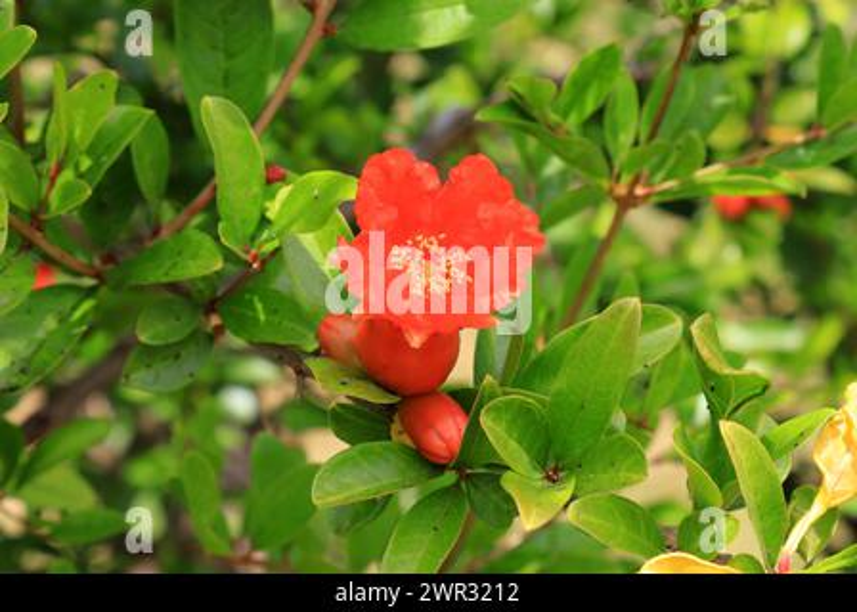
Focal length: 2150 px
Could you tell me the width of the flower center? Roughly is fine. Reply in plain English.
Side to side, the width of the flower center is about 2 centimetres.
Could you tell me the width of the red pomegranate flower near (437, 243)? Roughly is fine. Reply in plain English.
Side to side, the width of the red pomegranate flower near (437, 243) is about 4 centimetres.
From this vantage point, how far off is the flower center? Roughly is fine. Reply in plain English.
The scene depth at the flower center is 44 centimetres.
